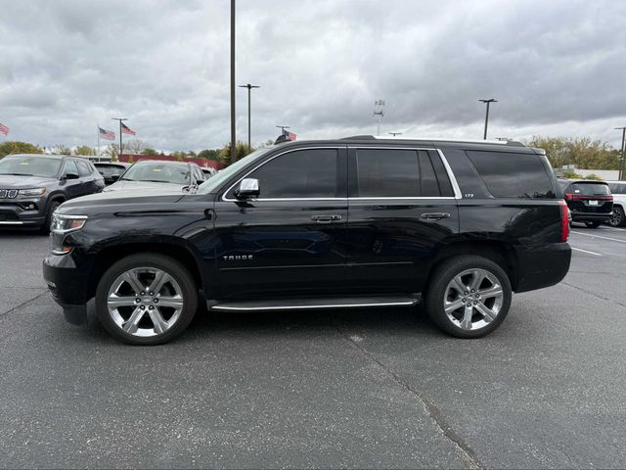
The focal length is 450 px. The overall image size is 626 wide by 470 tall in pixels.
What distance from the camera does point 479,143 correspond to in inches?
178

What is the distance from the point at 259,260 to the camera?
4.00 m

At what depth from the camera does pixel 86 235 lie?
381cm

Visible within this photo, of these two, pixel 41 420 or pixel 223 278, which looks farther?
pixel 223 278

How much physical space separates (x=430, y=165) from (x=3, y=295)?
16.8ft

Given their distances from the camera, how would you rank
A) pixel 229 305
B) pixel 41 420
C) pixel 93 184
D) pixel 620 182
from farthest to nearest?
pixel 620 182 → pixel 93 184 → pixel 229 305 → pixel 41 420

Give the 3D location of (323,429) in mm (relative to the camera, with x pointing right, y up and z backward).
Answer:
(64, -1207, -2793)

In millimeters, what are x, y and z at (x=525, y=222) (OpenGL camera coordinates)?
(2077, 119, -4387)

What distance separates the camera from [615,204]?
1711 cm

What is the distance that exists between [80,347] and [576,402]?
3.98 m

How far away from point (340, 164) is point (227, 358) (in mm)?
2015

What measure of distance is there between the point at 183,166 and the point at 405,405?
28.8 ft

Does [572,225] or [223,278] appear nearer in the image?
[223,278]

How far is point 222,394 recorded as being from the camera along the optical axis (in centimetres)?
319

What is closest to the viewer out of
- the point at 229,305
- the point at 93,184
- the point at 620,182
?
the point at 229,305

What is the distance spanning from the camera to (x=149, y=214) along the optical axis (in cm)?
386

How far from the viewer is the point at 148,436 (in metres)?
2.69

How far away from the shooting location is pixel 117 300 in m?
3.88

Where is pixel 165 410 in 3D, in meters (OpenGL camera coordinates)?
(-0.98, -1.16, -2.98)

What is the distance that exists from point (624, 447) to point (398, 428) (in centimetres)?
132

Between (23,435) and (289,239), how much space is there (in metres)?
2.32

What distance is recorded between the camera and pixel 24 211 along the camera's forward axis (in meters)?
8.88

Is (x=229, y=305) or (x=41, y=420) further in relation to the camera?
(x=229, y=305)
